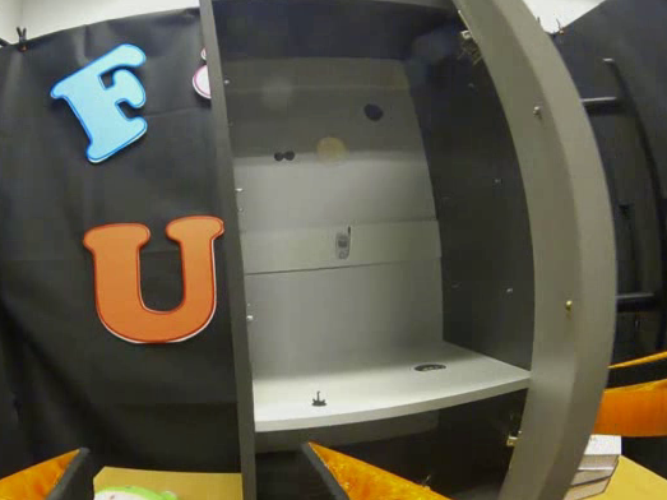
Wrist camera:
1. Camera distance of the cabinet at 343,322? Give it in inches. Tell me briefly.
The cabinet at 343,322 sits 25.9 inches from the camera.
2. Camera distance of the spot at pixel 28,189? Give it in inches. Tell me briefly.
The spot at pixel 28,189 sits 27.9 inches from the camera.
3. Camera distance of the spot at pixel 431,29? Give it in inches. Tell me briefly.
The spot at pixel 431,29 sits 21.8 inches from the camera.
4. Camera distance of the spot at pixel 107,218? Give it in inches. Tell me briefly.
The spot at pixel 107,218 sits 29.4 inches from the camera.
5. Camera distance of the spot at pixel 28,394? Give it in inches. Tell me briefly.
The spot at pixel 28,394 sits 25.6 inches from the camera.
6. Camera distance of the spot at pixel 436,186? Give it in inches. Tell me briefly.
The spot at pixel 436,186 sits 27.4 inches from the camera.
